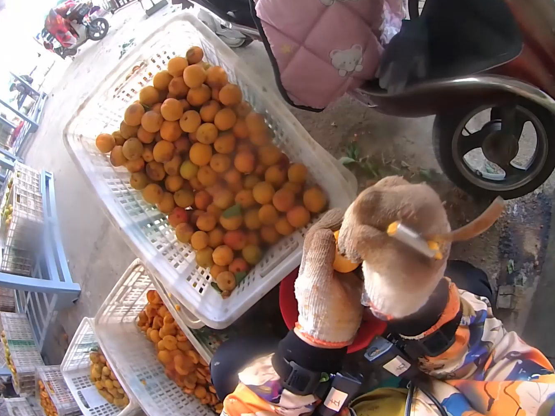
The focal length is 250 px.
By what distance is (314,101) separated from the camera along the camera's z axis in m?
0.53

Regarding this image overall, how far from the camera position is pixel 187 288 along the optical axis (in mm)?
442

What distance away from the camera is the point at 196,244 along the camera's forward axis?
1.821 feet

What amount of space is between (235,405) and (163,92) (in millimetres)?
625

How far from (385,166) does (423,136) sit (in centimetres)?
21.8

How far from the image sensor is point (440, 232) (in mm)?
137

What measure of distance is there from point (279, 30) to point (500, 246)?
0.95 m

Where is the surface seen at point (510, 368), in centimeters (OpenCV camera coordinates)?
(23.7, 16.6, 13.5)

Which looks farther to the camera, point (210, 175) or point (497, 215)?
point (497, 215)

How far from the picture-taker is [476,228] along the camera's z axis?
65.1 centimetres

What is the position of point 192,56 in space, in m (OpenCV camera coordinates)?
(-0.195, -0.332, 0.461)

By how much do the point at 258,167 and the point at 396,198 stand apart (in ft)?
1.52

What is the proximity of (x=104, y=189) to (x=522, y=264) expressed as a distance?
1.28m

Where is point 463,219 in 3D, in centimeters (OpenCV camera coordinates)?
(61.7, 3.1, 67.9)

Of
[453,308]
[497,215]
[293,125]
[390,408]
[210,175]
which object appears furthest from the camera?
[497,215]

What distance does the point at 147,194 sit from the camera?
54.9 centimetres

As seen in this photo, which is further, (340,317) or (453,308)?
(340,317)

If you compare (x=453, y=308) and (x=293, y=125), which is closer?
(x=453, y=308)

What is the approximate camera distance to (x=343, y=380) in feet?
0.70

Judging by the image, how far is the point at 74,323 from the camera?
3.542ft

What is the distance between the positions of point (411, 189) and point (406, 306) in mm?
87

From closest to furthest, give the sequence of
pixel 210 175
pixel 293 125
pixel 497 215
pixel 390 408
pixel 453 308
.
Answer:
pixel 453 308 → pixel 390 408 → pixel 293 125 → pixel 210 175 → pixel 497 215

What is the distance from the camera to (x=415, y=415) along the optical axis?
162 mm
